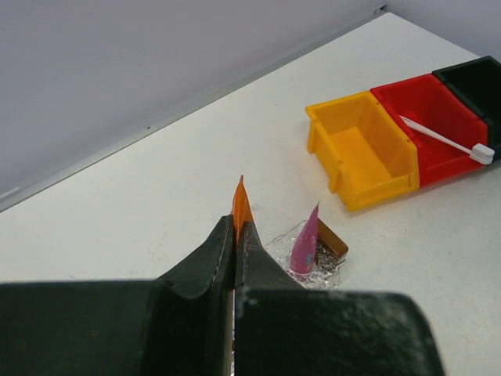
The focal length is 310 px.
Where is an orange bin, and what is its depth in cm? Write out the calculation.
Position in the image: (368, 157)
Opposite edges: (344, 98), (379, 201)
Span in pixels = √((379 − 344)² + (201 − 98)²) = 109 px
True span ≈ 18.2 cm
Distance from the camera = focal length × true span / span in pixels = 310 × 18.2 / 109 = 51.8 cm
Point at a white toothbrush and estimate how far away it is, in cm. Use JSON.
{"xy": [481, 153], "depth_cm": 45.3}
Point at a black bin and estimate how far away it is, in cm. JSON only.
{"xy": [473, 80], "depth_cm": 56.4}
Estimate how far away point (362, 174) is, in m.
0.521
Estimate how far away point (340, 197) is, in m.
0.494
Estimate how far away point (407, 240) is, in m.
0.457
